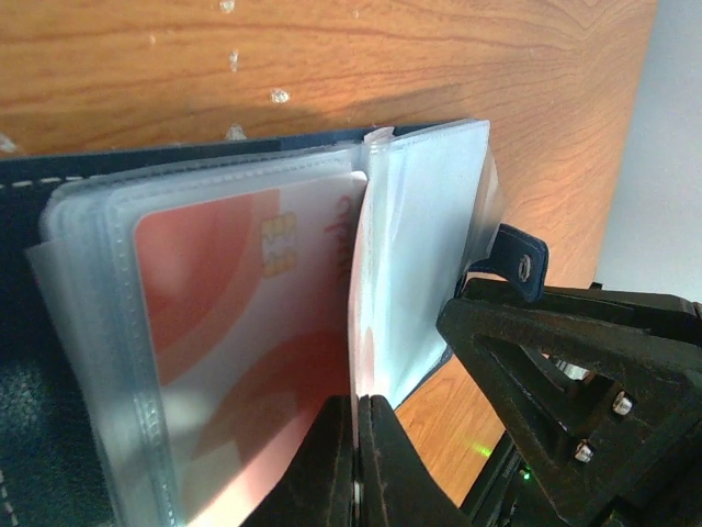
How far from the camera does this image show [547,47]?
0.655 feet

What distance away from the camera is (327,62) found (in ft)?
0.314

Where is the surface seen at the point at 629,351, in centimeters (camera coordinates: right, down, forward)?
(7.8, 2.4, 11.8)

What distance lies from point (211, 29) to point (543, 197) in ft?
0.758

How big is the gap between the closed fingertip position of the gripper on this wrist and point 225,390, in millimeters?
30

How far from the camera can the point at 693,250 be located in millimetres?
481

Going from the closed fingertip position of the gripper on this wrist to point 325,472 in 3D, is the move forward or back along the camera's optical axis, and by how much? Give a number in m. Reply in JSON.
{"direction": "back", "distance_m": 0.033}

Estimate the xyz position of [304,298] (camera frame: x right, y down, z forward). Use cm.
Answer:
(-0.9, 0.7, 9.2)

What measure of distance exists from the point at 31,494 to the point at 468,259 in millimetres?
145

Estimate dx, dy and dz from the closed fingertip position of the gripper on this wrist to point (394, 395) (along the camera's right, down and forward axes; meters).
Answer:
(0.015, 0.011, 0.054)

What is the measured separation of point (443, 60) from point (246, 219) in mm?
94

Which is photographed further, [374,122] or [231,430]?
[374,122]

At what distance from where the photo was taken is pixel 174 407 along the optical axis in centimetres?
7.3

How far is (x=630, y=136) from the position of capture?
464 mm

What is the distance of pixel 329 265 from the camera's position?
96mm

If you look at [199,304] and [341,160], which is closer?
[199,304]

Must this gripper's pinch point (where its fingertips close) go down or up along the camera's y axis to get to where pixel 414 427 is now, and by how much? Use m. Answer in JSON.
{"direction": "down", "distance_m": 0.038}

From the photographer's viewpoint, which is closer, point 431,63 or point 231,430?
point 231,430

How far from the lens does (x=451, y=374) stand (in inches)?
8.36

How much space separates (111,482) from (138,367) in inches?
0.83

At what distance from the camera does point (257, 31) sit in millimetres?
80

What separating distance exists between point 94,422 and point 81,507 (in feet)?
0.064

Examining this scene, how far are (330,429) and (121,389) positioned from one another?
3.5 centimetres

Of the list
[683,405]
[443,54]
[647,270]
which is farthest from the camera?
[647,270]

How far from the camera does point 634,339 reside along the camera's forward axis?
0.123 m

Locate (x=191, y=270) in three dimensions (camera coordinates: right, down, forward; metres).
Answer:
(-0.024, 0.001, 0.067)

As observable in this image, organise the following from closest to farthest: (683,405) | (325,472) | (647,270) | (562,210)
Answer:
(325,472)
(683,405)
(562,210)
(647,270)
